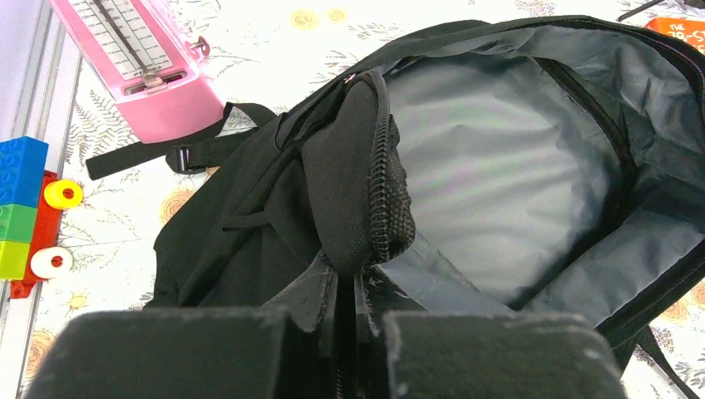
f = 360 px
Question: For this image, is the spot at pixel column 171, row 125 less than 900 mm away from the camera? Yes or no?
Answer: yes

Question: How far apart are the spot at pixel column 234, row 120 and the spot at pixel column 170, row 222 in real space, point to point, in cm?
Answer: 13.0 cm

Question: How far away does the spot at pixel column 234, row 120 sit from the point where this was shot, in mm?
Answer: 383 mm

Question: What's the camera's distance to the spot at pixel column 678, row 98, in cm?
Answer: 24.2 cm

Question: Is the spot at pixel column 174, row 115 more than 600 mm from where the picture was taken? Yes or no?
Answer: no

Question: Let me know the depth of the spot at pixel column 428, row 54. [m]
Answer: 0.305 m

